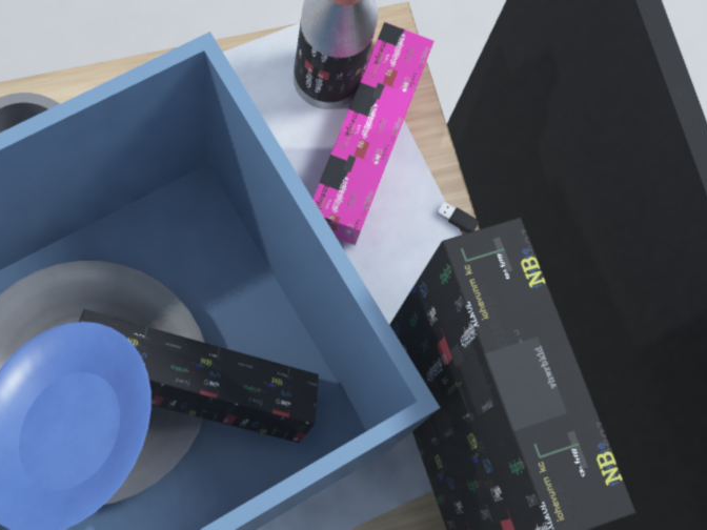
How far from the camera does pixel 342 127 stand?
0.97m

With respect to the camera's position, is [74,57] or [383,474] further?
[74,57]

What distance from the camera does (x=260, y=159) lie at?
794 mm

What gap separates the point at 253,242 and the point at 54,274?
16.7 cm

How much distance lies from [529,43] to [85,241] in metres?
0.46

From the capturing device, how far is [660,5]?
0.88 meters

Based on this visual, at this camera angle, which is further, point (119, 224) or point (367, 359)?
point (119, 224)

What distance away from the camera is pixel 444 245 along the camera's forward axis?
0.70 m

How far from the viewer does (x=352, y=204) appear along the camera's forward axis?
956mm

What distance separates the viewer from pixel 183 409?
88.2 cm

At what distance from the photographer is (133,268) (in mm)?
935

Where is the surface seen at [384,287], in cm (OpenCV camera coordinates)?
(2.6, 1.9, 98.0)

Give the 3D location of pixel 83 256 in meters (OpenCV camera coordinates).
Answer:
(-0.226, -0.007, 0.956)

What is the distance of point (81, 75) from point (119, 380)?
1.068 ft

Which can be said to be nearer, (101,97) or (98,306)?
(101,97)

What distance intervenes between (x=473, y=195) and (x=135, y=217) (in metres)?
0.54

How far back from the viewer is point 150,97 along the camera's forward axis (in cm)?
80.3
